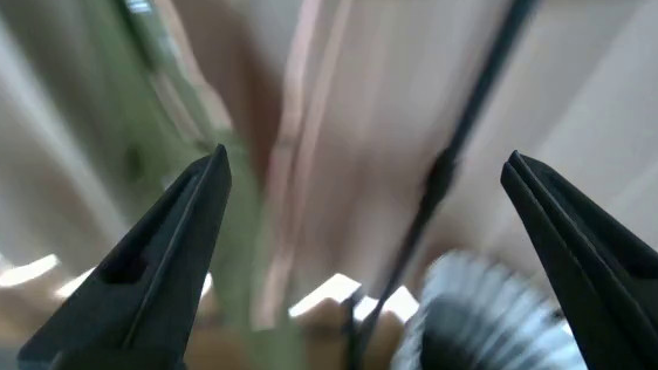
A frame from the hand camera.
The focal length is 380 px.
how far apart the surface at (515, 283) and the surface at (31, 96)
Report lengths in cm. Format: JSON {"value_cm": 85.0}
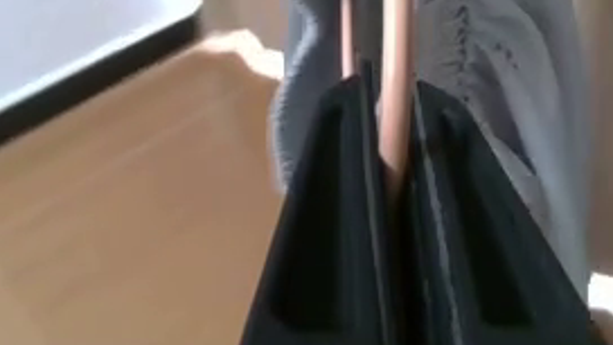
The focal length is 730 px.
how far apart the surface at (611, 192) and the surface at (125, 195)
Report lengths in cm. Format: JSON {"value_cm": 105.3}
